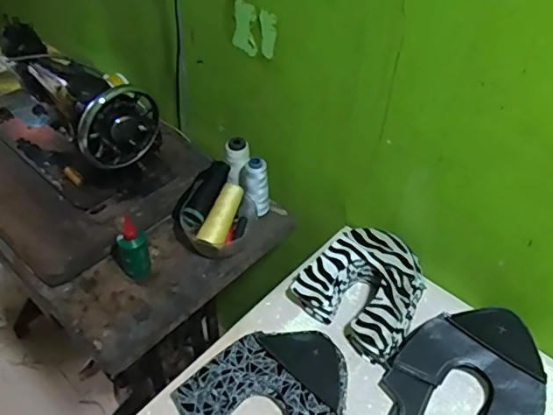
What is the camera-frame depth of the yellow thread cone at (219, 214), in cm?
84.4
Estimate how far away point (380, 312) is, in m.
0.73
